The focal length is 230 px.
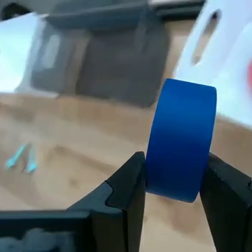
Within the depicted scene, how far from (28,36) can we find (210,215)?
0.43m

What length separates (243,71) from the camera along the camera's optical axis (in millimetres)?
249

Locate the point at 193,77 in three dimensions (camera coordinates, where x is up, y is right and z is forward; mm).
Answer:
(51, 71, 234)

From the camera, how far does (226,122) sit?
0.26 metres

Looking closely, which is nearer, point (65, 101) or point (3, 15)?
point (65, 101)

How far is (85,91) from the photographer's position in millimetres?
414

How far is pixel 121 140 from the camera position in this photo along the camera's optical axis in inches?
13.65

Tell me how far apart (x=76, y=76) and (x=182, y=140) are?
377mm

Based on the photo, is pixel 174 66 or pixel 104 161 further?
pixel 104 161

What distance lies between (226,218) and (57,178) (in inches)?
15.23

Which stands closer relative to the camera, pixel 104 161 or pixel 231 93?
pixel 231 93

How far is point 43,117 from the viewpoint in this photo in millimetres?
481

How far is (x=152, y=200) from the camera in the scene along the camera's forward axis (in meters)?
0.30

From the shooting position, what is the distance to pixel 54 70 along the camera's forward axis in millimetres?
397

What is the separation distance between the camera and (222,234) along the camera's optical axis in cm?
7.4

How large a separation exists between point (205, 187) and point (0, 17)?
0.69 metres

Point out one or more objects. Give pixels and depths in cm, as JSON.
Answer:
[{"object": "blue tape roll", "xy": [181, 133], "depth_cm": 8.9}]

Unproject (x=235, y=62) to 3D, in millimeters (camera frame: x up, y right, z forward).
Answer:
(75, 130, 256)
